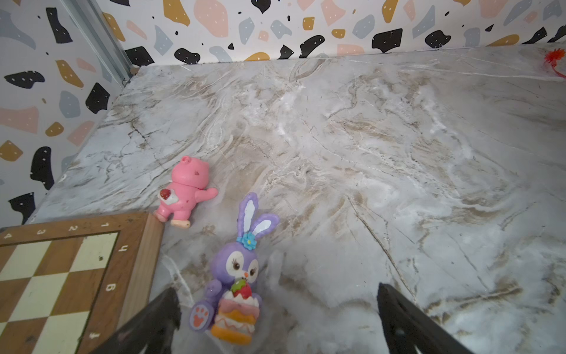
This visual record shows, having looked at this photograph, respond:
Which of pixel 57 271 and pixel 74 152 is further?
pixel 74 152

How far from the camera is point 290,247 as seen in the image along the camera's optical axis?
176 millimetres

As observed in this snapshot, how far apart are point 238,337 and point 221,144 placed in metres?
0.197

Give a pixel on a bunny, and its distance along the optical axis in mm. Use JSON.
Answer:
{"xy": [236, 269], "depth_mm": 144}

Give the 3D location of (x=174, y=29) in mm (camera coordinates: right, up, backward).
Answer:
(-187, 259, -356)

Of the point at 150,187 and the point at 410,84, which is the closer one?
the point at 150,187

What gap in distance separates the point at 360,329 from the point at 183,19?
18.65 inches

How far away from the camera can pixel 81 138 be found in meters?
0.341

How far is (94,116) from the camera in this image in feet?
1.180

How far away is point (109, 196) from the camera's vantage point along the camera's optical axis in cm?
21.9

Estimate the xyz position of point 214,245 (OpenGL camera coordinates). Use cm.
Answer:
(-5.8, -5.1, -17.9)

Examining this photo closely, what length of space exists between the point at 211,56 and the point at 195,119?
0.597 feet

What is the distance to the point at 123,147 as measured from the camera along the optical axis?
0.262 m

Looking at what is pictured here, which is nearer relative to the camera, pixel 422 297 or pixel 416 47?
pixel 422 297

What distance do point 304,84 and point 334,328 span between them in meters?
0.303

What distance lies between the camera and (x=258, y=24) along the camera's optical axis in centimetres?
35.6

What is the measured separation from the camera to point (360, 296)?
0.152 meters

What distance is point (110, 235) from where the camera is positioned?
0.525 feet
